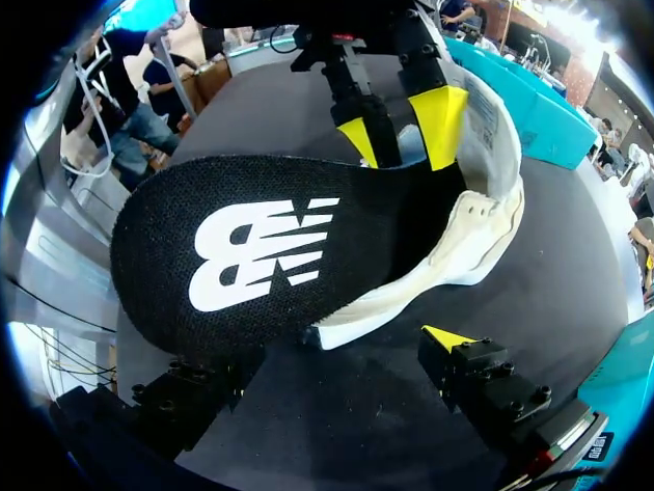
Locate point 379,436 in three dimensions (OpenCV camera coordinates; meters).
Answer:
(0.041, 0.164, 0.129)

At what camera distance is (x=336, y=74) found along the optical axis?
9.9 centimetres

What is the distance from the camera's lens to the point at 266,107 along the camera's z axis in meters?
0.373

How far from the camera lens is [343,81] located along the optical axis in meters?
0.098

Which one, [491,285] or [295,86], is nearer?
[491,285]

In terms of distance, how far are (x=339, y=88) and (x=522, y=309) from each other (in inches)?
10.49

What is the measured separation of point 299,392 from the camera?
0.156 m

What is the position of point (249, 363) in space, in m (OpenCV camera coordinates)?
(-0.036, 0.053, 0.084)

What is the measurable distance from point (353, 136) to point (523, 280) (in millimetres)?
241

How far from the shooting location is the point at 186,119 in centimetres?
173.1

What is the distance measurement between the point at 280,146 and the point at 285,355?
276 millimetres

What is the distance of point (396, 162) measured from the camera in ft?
0.382

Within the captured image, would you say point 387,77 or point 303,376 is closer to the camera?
point 303,376

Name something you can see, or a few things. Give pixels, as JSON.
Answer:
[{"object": "insole", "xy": [255, 255]}]

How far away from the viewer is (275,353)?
174 mm

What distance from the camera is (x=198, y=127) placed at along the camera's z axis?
386mm

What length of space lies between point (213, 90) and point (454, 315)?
2.070 metres

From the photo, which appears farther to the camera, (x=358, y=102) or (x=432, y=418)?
(x=432, y=418)
